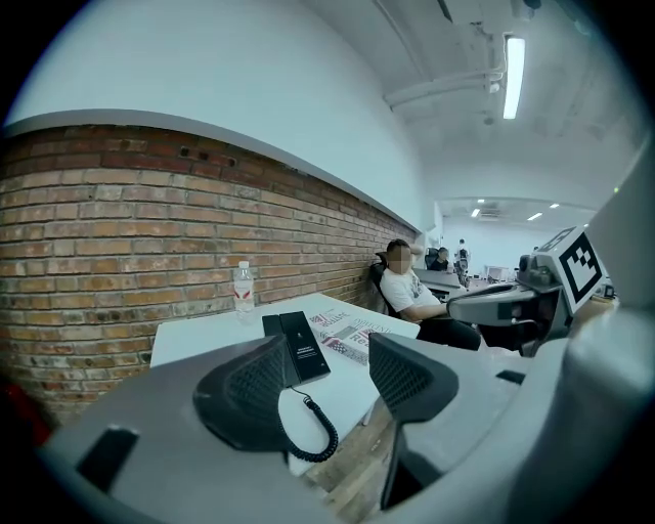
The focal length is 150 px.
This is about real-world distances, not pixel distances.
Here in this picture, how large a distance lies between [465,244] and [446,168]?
2.90 metres

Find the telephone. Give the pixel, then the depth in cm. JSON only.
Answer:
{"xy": [297, 347], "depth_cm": 33.1}

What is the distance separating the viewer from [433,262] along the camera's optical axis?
108.31 inches

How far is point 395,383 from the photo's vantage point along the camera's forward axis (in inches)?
2.41

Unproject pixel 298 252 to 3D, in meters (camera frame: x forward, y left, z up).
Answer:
(0.827, 0.167, 0.051)

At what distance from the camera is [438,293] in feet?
4.67

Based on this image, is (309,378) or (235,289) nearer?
(309,378)

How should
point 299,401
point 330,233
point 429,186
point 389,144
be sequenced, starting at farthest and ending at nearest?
point 429,186 → point 389,144 → point 330,233 → point 299,401

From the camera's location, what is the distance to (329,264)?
3.328 ft

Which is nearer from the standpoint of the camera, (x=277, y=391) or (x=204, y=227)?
(x=277, y=391)

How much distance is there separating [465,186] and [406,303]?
278.0 centimetres

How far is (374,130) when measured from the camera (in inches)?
42.28

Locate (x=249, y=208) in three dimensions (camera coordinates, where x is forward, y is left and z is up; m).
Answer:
(0.611, 0.348, 0.233)

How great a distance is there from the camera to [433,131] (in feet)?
6.14

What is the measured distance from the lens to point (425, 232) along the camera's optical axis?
2670 millimetres

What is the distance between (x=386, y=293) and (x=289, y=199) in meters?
0.91

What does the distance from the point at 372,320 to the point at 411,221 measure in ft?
6.17

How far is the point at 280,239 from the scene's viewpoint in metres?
0.74
